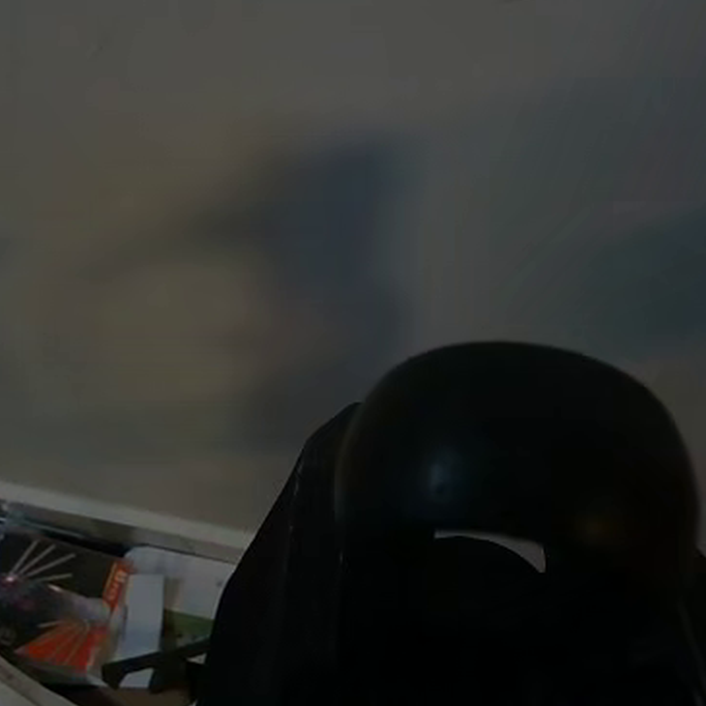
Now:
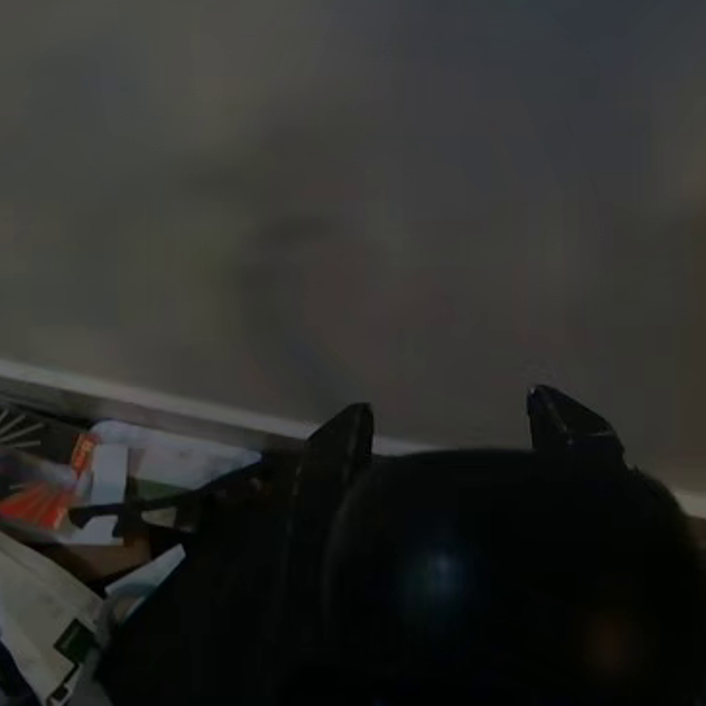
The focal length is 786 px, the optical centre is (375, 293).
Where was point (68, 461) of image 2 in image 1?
[101, 594]
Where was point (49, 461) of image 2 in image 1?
[81, 595]
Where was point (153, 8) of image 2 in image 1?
[220, 157]
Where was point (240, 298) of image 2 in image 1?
[292, 432]
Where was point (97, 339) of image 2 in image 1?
[135, 468]
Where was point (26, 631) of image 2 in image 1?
out of view
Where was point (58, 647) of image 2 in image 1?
out of view
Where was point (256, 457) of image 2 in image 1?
hidden
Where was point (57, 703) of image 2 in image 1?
out of view
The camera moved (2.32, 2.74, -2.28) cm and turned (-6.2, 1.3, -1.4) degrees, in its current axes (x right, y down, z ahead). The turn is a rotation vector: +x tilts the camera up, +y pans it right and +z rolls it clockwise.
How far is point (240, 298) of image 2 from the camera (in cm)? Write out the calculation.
Match in image 1: (292, 432)
Lens distortion: small
Without the rotation = (292, 432) rotated by (6.2, -1.3, 1.4) degrees = (273, 344)
Parallax in y = 344 - 298 = 46 px
Pixels from centre = 344 - 293 = 51 px
Depth = (focal length · move down - pixels from centre · move ahead) / parallax = (786 · 2.74 - 51 · (-2.28)) / 46 = (2153.64 - (-116.28)) / 46 = 2269.92 / 46 = 49.3 cm
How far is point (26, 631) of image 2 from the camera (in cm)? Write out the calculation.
Match in image 1: out of view, so can't triangulate
Depth by eye ≈ 65.9 cm
